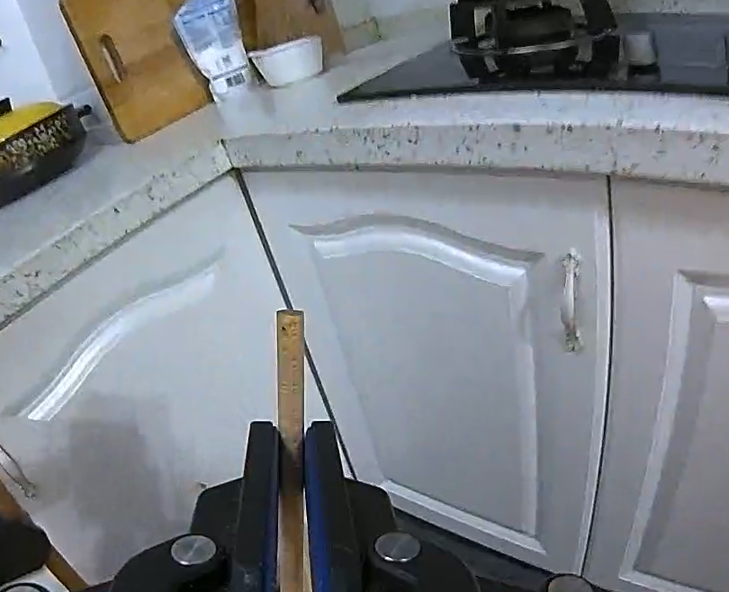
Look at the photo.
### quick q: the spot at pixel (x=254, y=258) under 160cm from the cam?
Yep

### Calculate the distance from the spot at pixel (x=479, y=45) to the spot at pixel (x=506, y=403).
Approximately 45.9cm

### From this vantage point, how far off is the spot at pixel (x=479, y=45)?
Approximately 68.0cm

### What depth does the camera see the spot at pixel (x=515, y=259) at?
Approximately 51.6cm

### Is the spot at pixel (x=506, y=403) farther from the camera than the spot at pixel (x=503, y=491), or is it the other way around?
The spot at pixel (x=503, y=491)

